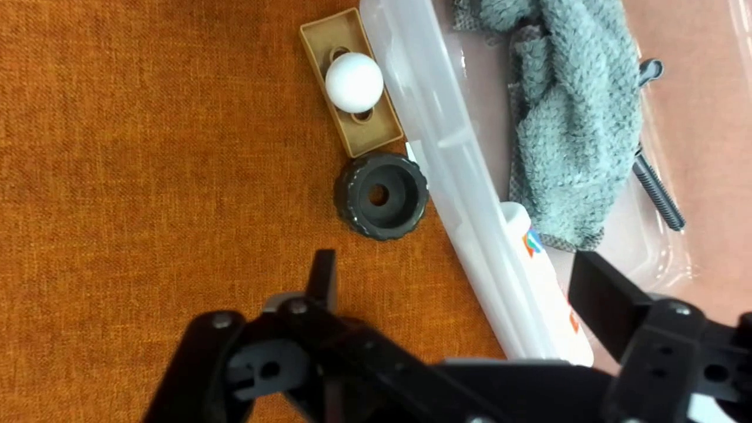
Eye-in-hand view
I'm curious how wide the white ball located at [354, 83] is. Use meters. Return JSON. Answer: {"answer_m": 0.037}
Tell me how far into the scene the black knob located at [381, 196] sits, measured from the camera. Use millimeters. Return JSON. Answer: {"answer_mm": 306}
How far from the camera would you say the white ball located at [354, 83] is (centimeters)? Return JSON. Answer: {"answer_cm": 26.2}
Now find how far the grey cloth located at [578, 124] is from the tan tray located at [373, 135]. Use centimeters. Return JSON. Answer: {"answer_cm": 14.1}
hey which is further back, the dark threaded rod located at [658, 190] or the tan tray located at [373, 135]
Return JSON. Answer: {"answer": "dark threaded rod"}
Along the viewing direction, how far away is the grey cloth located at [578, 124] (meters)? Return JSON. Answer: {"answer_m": 0.294}
